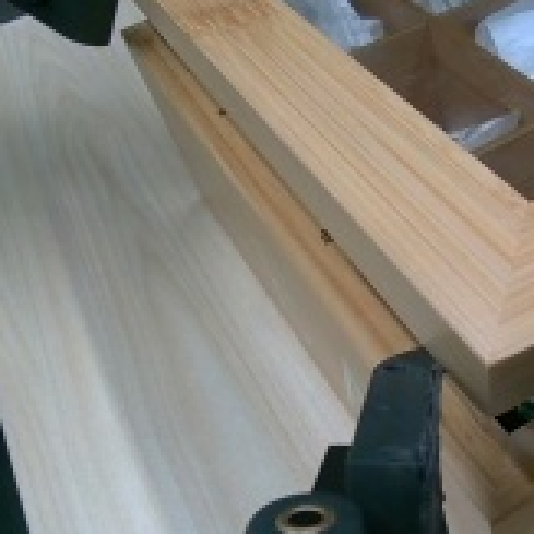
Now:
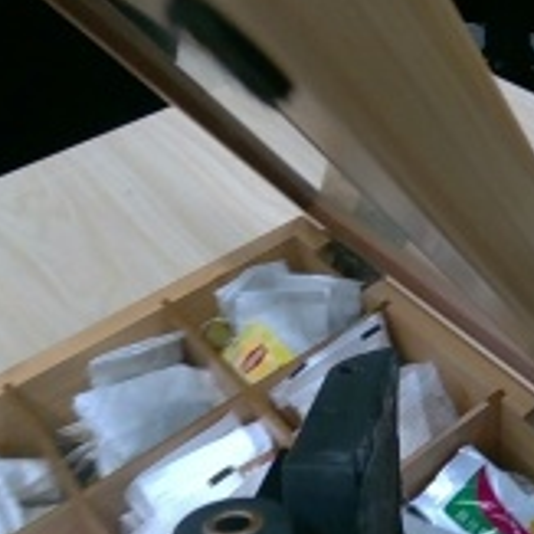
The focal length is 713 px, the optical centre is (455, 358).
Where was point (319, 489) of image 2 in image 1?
on the gripper
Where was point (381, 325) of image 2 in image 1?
out of view
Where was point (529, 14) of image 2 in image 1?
out of view
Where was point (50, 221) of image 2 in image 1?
out of view
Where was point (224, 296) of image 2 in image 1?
out of view
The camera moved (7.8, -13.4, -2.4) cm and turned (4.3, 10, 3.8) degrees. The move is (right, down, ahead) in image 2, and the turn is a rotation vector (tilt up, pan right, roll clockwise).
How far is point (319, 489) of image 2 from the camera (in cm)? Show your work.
In image 1: it moves with the camera, so can't triangulate
Estimated depth ≈ 7.1 cm
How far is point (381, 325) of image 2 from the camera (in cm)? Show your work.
In image 1: out of view, so can't triangulate
Estimated depth ≈ 30.0 cm
